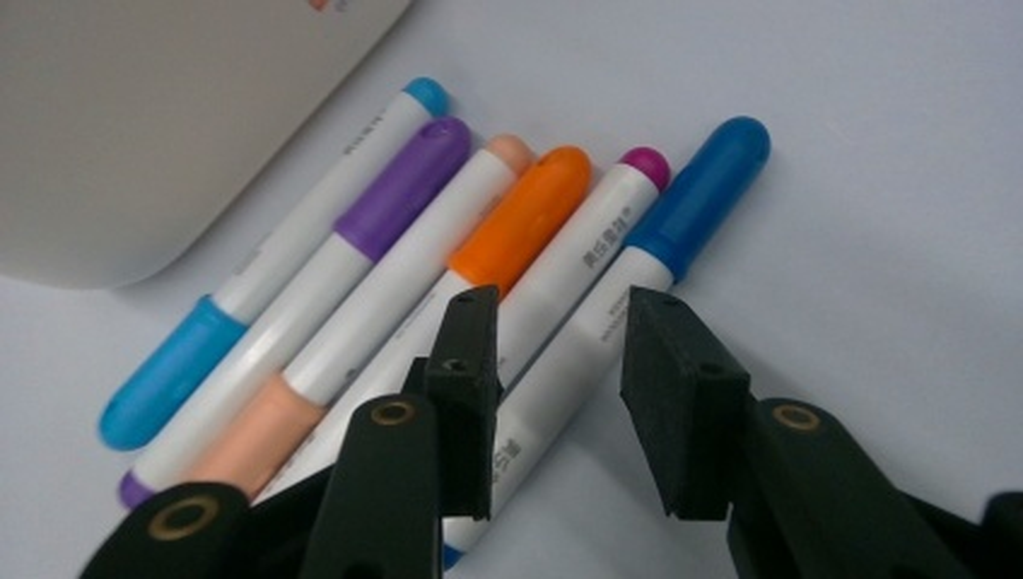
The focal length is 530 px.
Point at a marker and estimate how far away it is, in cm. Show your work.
Position in the image: (155, 392)
Opposite edges: (107, 445), (433, 82)
Span in pixels = sqrt((433 - 107)**2 + (445 - 82)**2) = 488 px
Actual span ~ 13.5 cm
Distance = focal length * actual span / span in pixels = 530 * 13.5 / 488 = 14.7 cm
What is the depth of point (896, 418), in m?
0.121
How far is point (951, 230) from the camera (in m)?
0.130
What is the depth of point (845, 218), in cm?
13.6
